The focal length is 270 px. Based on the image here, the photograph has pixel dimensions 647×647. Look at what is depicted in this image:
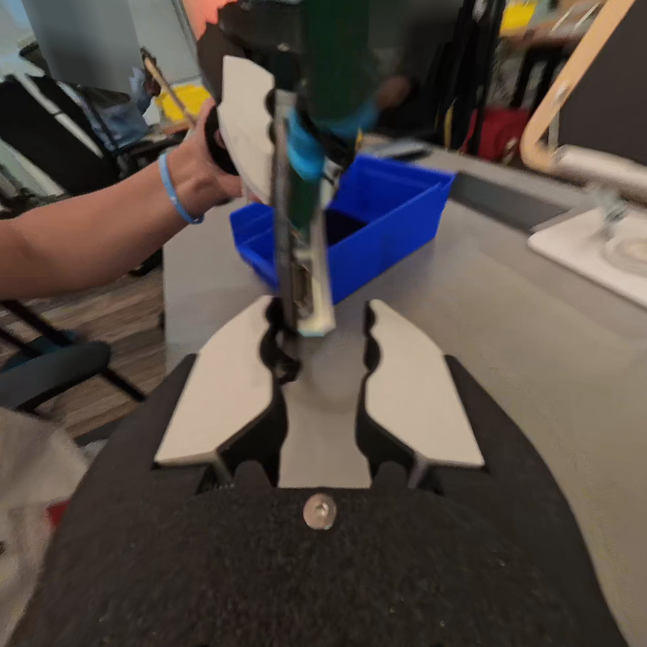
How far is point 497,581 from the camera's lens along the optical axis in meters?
0.04

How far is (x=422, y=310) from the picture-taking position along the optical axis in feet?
1.20

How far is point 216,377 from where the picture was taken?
0.08 m

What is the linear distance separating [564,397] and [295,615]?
0.33 meters

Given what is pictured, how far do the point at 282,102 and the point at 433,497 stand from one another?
0.14 m

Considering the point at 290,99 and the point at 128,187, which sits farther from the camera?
the point at 128,187

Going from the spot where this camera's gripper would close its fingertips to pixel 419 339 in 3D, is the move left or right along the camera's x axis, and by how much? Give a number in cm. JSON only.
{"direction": "right", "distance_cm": 3.5}

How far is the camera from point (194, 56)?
319.4 cm

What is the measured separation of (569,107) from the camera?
0.31 metres

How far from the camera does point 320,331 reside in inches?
4.22

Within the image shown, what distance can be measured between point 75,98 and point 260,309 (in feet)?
8.42

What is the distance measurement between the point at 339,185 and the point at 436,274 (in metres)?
0.25

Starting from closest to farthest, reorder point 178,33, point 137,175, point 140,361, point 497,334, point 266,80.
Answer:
point 266,80 → point 137,175 → point 497,334 → point 140,361 → point 178,33

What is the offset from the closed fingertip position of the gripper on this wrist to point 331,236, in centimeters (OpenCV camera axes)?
(1.6, -15.6, 37.4)

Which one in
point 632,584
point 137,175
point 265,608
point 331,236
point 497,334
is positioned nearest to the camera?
point 265,608

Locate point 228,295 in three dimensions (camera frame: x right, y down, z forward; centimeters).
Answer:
(-16.0, -4.8, 46.0)

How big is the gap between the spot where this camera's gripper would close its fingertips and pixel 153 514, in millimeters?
107

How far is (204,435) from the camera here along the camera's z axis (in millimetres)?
65

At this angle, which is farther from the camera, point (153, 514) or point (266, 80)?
point (266, 80)

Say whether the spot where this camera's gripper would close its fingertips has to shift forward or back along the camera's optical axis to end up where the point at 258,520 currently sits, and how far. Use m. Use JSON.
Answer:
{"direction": "back", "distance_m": 0.095}

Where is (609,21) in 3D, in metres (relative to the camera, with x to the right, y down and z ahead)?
(0.302, -0.320, 0.287)

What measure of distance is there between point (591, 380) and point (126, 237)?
19.73 inches

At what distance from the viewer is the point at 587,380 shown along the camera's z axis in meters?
0.27

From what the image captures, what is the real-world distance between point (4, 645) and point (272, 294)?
40.5cm

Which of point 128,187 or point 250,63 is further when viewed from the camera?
point 128,187

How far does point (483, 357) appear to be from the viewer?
305 millimetres

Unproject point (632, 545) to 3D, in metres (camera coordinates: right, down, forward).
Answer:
(0.216, 0.155, 0.190)
